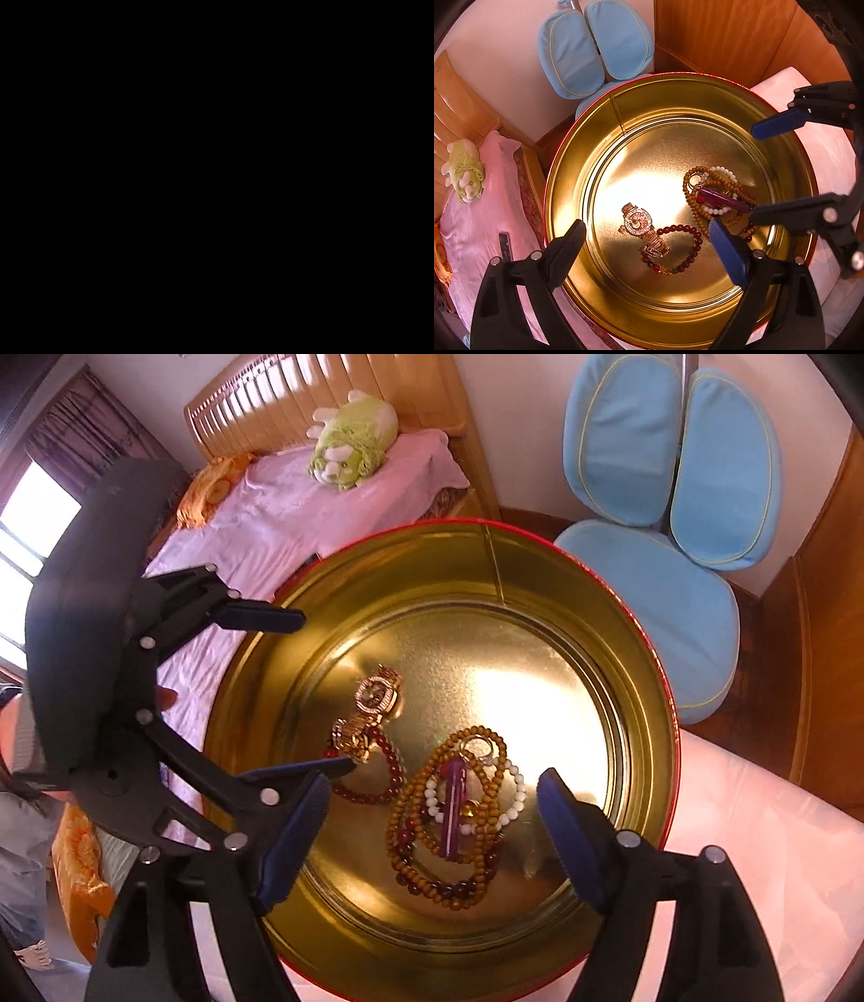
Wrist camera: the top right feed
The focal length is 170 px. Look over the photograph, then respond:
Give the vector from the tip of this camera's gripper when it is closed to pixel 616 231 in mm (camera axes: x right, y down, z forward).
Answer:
(-35, 28, 51)

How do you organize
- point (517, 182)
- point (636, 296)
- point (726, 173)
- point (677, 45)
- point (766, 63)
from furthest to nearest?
point (677, 45) → point (517, 182) → point (766, 63) → point (726, 173) → point (636, 296)

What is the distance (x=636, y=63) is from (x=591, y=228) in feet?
2.186

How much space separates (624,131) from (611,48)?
519 millimetres

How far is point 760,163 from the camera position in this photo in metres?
0.191

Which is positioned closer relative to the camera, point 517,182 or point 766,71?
point 766,71

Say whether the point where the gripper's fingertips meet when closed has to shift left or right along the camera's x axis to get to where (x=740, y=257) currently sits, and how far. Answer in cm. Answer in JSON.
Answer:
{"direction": "right", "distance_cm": 4.7}

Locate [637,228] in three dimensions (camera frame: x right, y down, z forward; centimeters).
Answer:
(-1.0, 5.6, 17.3)

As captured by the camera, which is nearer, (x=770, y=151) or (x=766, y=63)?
(x=770, y=151)

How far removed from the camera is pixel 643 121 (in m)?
0.216

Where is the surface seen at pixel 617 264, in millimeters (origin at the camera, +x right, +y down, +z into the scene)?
(-34, 101, 169)

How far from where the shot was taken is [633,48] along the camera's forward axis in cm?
50.3

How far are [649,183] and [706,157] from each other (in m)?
0.082

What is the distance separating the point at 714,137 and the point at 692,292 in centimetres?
20.3

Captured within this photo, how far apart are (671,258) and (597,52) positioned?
0.697 meters

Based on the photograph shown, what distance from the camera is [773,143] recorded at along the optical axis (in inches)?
6.18

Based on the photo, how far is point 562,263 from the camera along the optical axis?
7.2 centimetres

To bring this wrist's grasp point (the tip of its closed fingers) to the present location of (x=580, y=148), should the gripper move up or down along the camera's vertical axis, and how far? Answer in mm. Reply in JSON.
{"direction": "up", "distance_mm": 64}

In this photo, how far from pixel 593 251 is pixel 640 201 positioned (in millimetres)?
82

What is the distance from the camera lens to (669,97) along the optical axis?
0.607ft

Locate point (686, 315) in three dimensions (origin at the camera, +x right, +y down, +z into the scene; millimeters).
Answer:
(47, 169, 144)

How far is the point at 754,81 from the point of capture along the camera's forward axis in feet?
1.688

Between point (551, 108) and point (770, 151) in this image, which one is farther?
point (551, 108)

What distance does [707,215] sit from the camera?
0.170 meters

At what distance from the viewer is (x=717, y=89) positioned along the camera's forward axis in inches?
6.21

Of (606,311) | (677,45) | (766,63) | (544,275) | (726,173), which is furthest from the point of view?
(677,45)

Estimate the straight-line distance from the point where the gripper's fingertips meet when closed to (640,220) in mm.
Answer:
48
